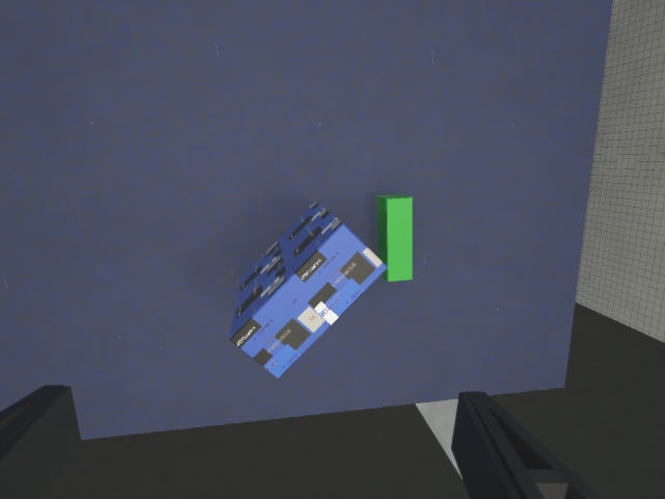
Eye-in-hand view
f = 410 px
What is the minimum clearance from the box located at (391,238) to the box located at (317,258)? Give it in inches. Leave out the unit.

1

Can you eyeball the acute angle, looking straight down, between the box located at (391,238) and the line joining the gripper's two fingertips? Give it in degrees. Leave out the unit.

86

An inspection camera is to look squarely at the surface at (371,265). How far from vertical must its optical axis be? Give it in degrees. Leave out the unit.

0

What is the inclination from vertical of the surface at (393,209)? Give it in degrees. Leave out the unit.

89

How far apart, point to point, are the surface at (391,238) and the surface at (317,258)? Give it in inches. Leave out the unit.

5

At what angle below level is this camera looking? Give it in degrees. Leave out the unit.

74

